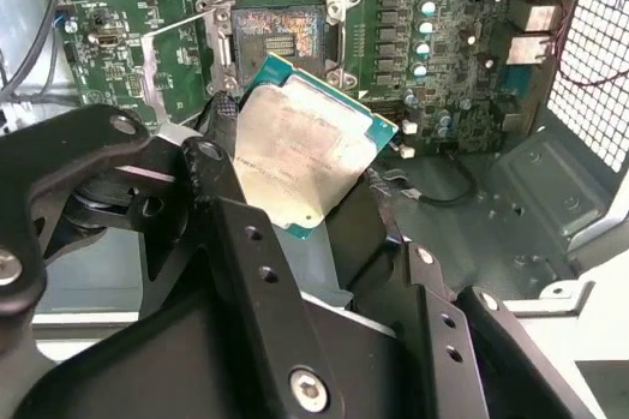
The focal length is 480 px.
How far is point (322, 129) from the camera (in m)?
0.138
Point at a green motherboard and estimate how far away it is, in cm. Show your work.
Location: (411, 3)
Opposite edges: (61, 25), (552, 25)
Size in the image = 552 - 61 = 491 px
Actual size ≈ 29.8 cm
Depth = focal length × actual size / size in the image = 480 × 29.8 / 491 = 29.1 cm
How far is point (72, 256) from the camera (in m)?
0.290
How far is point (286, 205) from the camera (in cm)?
15.4
